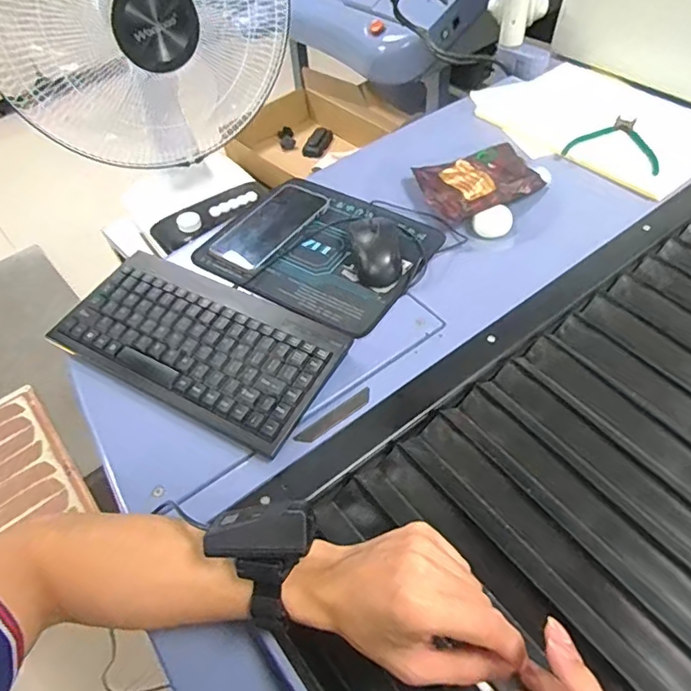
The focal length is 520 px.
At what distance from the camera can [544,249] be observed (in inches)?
25.18

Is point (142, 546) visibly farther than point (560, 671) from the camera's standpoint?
Yes

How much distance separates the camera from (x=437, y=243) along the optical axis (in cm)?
64.4

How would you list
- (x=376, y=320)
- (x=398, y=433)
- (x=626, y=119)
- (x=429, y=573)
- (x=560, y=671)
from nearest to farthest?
(x=560, y=671)
(x=429, y=573)
(x=398, y=433)
(x=376, y=320)
(x=626, y=119)

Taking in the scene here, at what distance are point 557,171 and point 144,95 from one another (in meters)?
0.661

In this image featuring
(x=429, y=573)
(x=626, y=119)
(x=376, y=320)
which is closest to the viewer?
(x=429, y=573)

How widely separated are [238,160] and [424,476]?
96.7 cm

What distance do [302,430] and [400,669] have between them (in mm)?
217

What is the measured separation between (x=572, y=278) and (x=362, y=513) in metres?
0.358

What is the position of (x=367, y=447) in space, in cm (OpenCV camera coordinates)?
(2.0, 9.3, 47.6)

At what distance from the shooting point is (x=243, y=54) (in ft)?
2.868

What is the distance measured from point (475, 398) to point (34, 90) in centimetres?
78.7

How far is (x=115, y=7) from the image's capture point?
74.4cm

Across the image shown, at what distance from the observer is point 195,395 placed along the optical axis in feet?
1.608

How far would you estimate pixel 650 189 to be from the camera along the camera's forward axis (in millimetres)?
679

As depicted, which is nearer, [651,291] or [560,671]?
[560,671]

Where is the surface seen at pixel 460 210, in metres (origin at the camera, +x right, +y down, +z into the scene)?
(0.152, -0.178, 0.689)

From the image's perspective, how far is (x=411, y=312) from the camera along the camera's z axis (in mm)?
572

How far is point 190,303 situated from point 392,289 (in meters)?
0.223

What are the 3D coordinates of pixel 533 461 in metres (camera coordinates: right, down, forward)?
(0.169, 0.104, 0.471)

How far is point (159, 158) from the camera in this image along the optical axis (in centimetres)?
96.8

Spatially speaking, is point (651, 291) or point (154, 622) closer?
point (154, 622)

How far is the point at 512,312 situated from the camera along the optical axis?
1.858 ft
